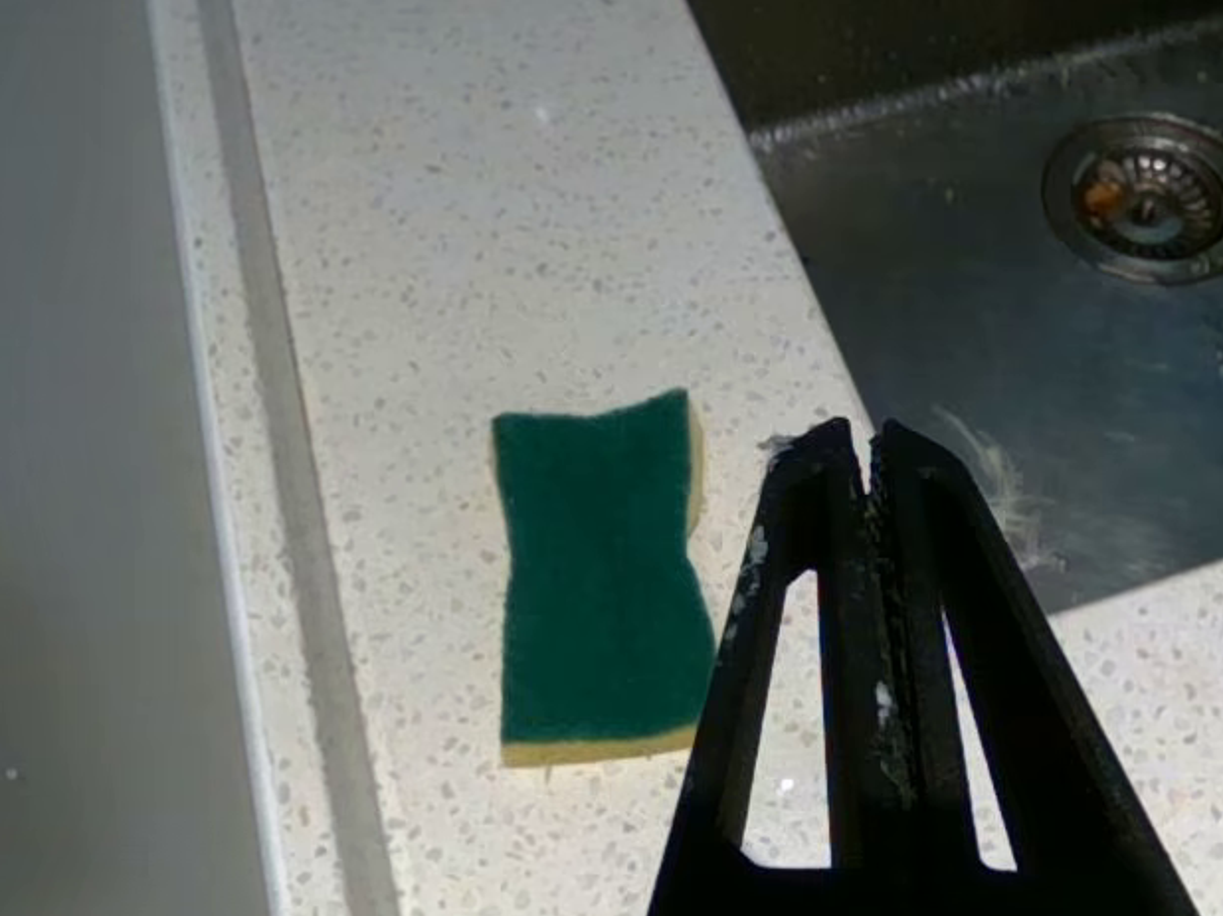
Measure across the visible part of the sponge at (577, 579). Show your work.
Physical span ≈ 5.1 cm
Edge pixels: (507, 582), (697, 575)
Apparent span = sqrt((697 - 507)^2 + (582 - 575)^2) = 190 px
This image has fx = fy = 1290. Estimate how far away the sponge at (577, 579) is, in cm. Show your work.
Depth = focal length * physical span / apparent span = 1290 * 5.1 / 190 = 34.6 cm
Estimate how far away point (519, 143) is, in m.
0.420
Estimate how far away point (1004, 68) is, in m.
0.731
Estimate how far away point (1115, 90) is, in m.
0.738
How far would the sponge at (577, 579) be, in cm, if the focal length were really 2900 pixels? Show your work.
Depth = focal length * physical span / apparent span = 2900 * 5.1 / 190 = 77.8 cm
